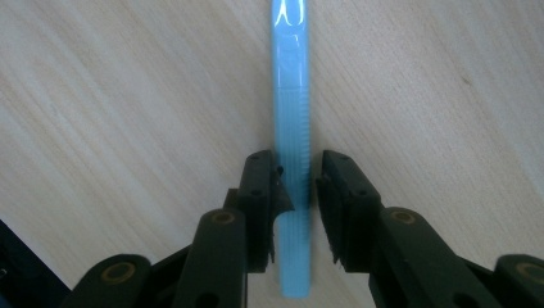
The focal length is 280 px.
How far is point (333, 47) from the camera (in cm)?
9.4
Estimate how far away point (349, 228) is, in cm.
7.0
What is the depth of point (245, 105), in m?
0.10
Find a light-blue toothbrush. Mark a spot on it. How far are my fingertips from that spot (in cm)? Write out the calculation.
Where the fingertips would meet: at (293, 170), depth: about 11.2 cm
Light-blue toothbrush: at (293, 129), depth: about 9.7 cm
Ahead = object depth - fingertip depth = 9.7 - 11.2 = -1.5 cm
Right of the fingertips: about -0.1 cm
Down from the fingertips: about -1.5 cm
Distance = sqrt(ahead^2 + right^2 + down^2) = sqrt((-1.5)^2 + (-0.1)^2 + (-1.5)^2) = 2.1 cm
